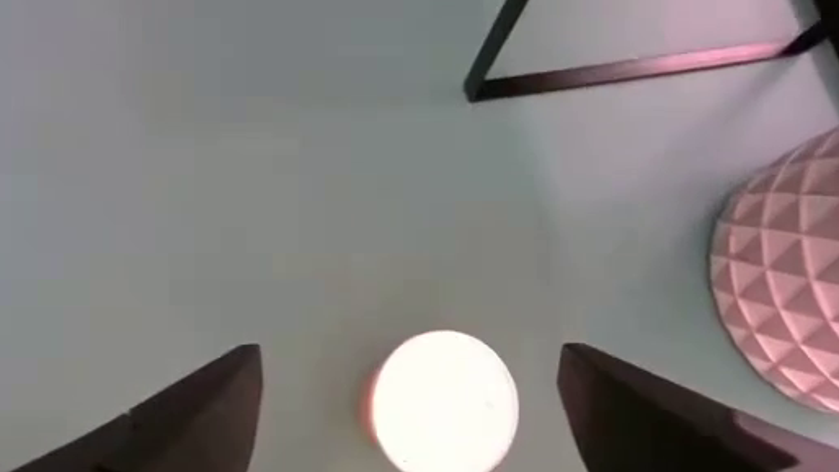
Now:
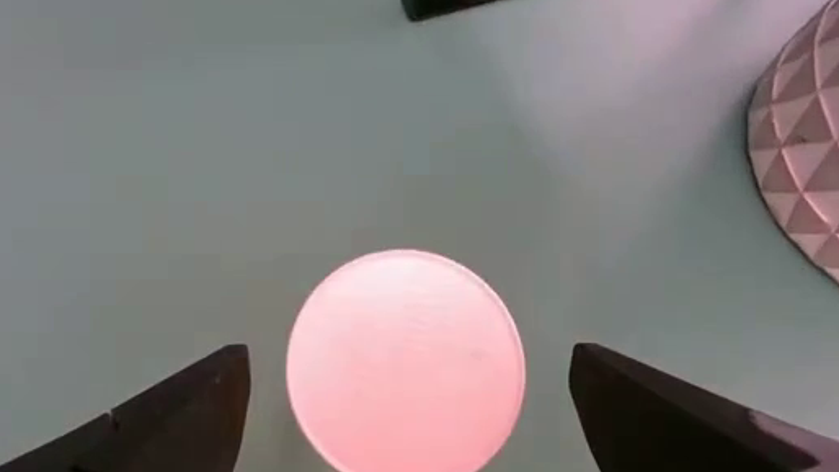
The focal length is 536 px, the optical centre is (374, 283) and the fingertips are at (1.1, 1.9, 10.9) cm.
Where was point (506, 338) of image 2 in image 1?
[507, 394]
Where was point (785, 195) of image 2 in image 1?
[726, 295]
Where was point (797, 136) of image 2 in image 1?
[742, 255]
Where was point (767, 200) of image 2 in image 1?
[715, 293]
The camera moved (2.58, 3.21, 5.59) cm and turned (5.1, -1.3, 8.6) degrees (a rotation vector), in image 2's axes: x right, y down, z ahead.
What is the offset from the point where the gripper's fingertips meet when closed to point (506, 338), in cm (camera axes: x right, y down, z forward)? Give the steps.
Same point in image 1: (507, 394)
Lens distortion: small
Without the rotation = (507, 394) rotated by (-5.1, 1.3, -8.6) degrees = (542, 423)
Parallax in y = 423 - 338 = 85 px
Pixels from centre = 423 - 283 = 140 px
Depth = (focal length · move down - pixels from centre · move ahead) / parallax = (536 · 3.21 - 140 · 5.59) / 85 = (1720.56 - 782.6) / 85 = 937.96 / 85 = 11.0 cm
Right of the camera = (x - centre x) · depth / focal length = (506 - 374) · 11.0 / 536 = 2.7 cm
Down from the camera = (y - centre y) · depth / focal length = (338 - 283) · 11.0 / 536 = 1.1 cm
From the fingertips = (right, down, depth) - fingertips = (2.7, 1.1, 11.0) - (1.1, 1.9, 10.9) = (1.6, -0.8, 0.1) cm
Between the fingers? yes
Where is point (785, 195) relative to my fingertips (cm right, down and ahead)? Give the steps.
Same point in image 1: (726, 295)
Lens distortion: small
Without the rotation = (726, 295) rotated by (-5.1, 1.3, -8.6) degrees = (746, 289)
Parallax in y = 289 - 195 = 94 px
Pixels from centre = 289 - 283 = 6 px
Depth = (focal length · move down - pixels from centre · move ahead) / parallax = (536 · 3.21 - 6 · 5.59) / 94 = (1720.56 - 33.54) / 94 = 1687.02 / 94 = 17.9 cm
Right of the camera ≈ 13.9 cm
Down from the camera ≈ -3.0 cm
From the fingertips = (right, down, depth) - fingertips = (13.9, -3.0, 17.9) - (1.1, 1.9, 10.9) = (12.8, -4.9, 7.0) cm
Between the fingers? no
